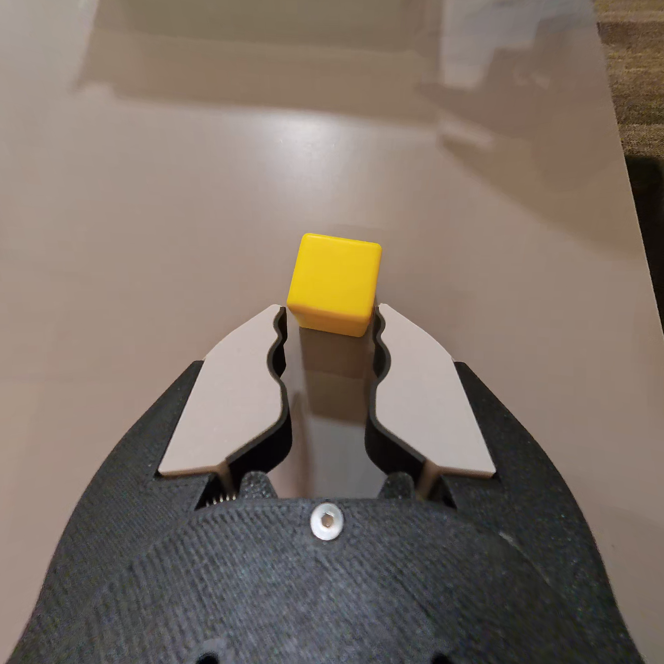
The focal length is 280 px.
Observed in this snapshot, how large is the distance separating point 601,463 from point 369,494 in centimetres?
12.7

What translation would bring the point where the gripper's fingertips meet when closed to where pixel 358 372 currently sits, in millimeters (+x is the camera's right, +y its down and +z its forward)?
(17, 34, 23)

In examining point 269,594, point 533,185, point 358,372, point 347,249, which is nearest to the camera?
point 269,594

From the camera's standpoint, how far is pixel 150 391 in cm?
16.8

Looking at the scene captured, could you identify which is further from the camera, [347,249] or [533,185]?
[533,185]

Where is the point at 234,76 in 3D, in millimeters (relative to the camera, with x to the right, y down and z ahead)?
(-76, -201, 219)

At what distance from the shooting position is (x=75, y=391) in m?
0.169

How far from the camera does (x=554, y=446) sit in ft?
0.506

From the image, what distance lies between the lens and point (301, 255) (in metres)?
0.138

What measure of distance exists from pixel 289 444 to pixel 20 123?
0.329 metres

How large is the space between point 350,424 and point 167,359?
0.119 meters

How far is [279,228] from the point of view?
18.9cm

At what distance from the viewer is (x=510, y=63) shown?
0.698ft

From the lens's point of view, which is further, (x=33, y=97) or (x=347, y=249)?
(x=33, y=97)

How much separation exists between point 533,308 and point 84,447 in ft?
0.919

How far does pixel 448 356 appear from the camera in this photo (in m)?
0.095

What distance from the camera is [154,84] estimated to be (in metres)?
0.220

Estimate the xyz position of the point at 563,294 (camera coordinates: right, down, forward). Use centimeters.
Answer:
(14.3, -2.3, 17.3)

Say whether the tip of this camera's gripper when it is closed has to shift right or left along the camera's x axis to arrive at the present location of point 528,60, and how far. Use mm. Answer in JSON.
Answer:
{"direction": "right", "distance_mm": 152}

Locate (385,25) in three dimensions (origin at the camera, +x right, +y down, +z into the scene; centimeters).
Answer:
(4.3, -24.8, 22.5)

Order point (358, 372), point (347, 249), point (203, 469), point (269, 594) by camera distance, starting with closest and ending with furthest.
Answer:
point (269, 594), point (203, 469), point (347, 249), point (358, 372)

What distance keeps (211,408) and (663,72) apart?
1944mm

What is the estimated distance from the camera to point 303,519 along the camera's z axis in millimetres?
50

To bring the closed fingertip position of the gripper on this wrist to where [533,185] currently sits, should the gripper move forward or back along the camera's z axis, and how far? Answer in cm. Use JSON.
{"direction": "forward", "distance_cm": 4.6}

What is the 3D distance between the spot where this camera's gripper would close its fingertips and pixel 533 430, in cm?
13.2

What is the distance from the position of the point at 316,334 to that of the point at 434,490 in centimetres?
11.8
